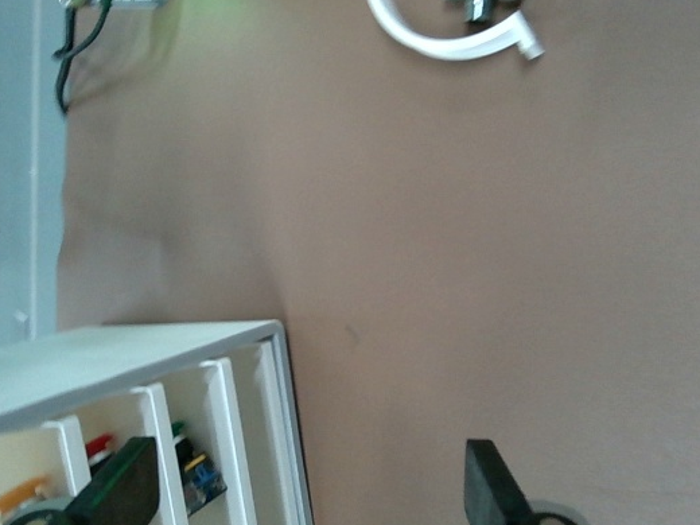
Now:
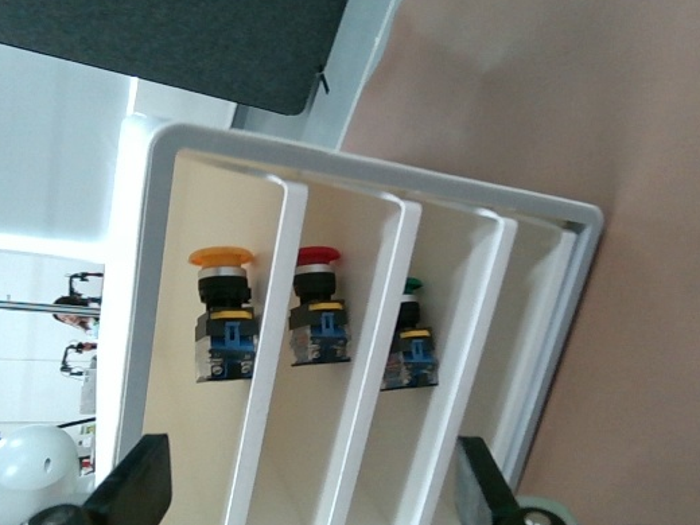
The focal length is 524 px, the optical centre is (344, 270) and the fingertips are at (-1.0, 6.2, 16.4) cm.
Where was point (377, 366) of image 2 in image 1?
[178, 503]
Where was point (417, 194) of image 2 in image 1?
[155, 376]
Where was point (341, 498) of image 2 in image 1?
out of view
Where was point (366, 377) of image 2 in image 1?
[174, 516]
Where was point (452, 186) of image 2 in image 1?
[178, 360]
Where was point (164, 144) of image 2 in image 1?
out of view
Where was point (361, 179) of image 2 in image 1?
[112, 389]
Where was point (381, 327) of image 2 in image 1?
[169, 474]
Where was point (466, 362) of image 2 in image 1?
[238, 464]
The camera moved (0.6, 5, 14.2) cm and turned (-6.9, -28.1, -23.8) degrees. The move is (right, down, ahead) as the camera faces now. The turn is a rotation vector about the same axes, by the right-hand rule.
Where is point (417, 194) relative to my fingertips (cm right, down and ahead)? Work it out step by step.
Match in image 1: (155, 376)
Lens distortion: small
Corrected for the turn = (155, 376) rotated by (6.9, 28.1, 23.8) degrees = (402, 280)
Disparity in y = 280 - 194 = 86 px
Pixels from centre = 280 - 270 = 10 px
Depth = (focal length × move down - pixels from centre × move ahead) / disparity = (524 × 5 - 10 × 14.2) / 86 = (2620 - 142) / 86 = 2478 / 86 = 28.8 cm
Right of the camera = (x - centre x) × depth / focal length = (417 - 344) × 28.8 / 524 = 4.0 cm
Down from the camera = (y - centre y) × depth / focal length = (194 - 270) × 28.8 / 524 = -4.2 cm
Offset = (right, down, depth) - fingertips = (4.0, -4.2, 28.8) - (-1.0, 6.2, 16.4) = (5.0, -10.4, 12.4) cm
Between the fingers? no
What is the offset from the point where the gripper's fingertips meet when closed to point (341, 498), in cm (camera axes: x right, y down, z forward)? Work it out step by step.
Match in image 1: out of view, so can't triangulate
Estimated depth ≈ 32.5 cm
Right of the camera = (x - centre x) × depth / focal length = (341 - 344) × 32.5 / 524 = -0.2 cm
Down from the camera = (y - centre y) × depth / focal length = (498 - 270) × 32.5 / 524 = 14.1 cm
Offset = (right, down, depth) - fingertips = (-0.2, 14.1, 32.5) - (-1.0, 6.2, 16.4) = (0.8, 7.9, 16.1) cm
Between the fingers? no
